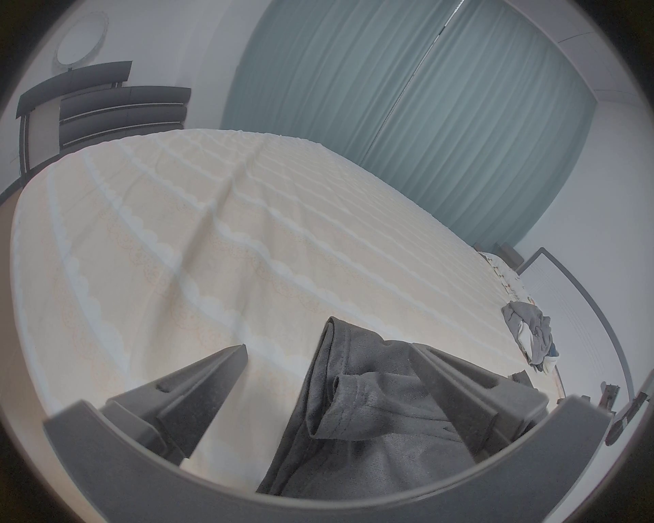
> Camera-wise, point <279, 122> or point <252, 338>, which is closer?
point <252, 338>
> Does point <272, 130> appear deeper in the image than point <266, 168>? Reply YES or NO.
YES
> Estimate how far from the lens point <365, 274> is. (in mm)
~239 mm
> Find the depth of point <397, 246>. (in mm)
~359 mm
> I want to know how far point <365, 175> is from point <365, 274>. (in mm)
~870 mm
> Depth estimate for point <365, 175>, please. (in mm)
~926 mm
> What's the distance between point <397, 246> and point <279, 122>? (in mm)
~1730 mm
